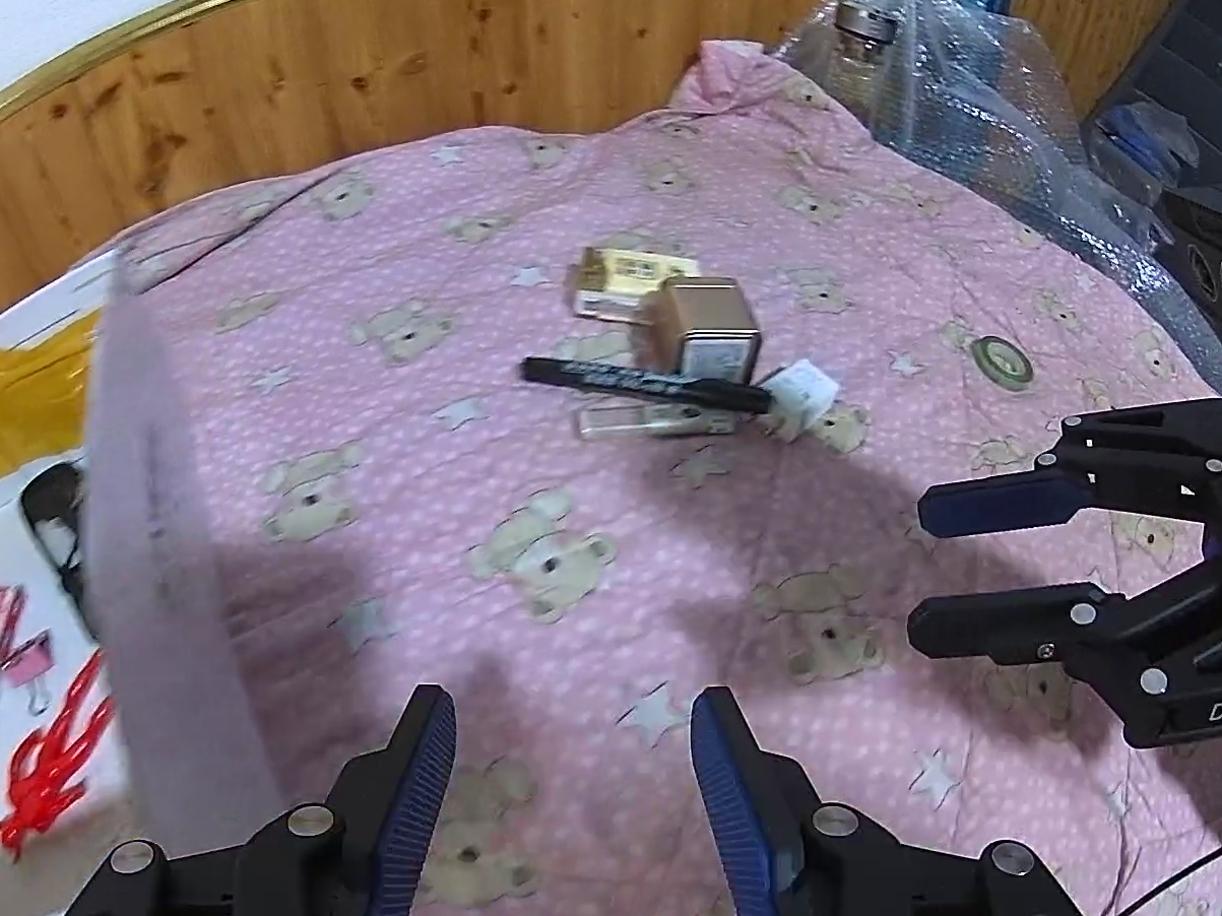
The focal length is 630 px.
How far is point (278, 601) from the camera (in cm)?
26.6
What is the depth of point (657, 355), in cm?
34.8
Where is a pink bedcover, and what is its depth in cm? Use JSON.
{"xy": [409, 514], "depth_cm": 29.1}
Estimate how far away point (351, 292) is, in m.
0.38
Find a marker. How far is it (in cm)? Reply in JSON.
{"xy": [590, 376], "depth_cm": 32.5}
